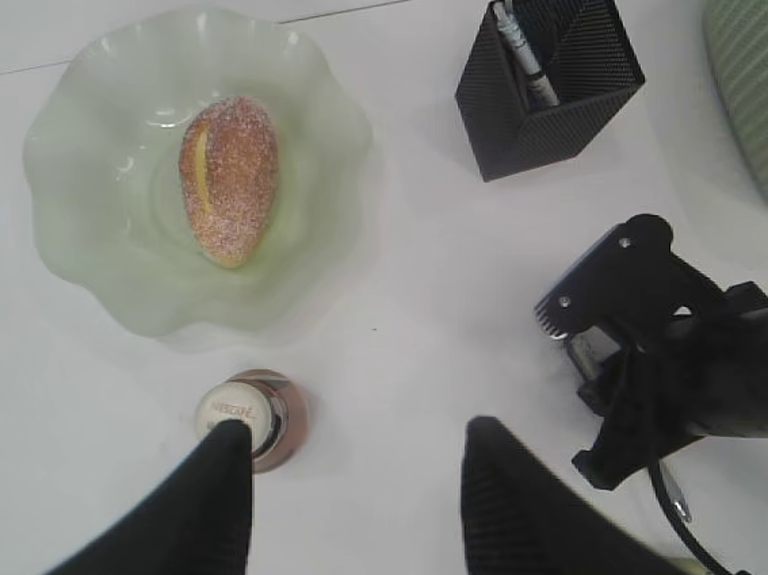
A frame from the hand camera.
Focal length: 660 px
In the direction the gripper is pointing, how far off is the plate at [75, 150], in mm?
344
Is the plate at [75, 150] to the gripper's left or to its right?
left
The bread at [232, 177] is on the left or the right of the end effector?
left
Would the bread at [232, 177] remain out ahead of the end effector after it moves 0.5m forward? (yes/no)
No.
